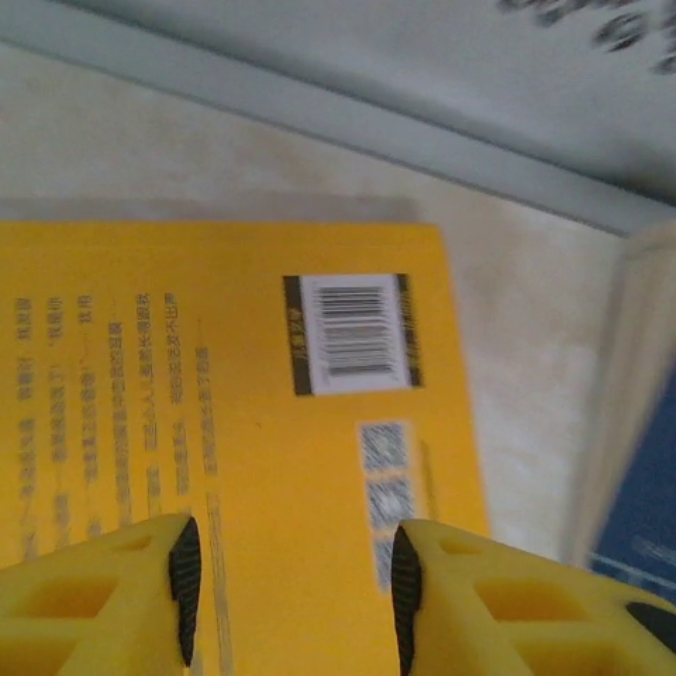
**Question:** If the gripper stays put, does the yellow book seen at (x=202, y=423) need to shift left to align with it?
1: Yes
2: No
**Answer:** 2

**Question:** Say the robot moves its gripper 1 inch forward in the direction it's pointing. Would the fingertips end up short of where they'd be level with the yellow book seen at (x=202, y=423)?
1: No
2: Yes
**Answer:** 2

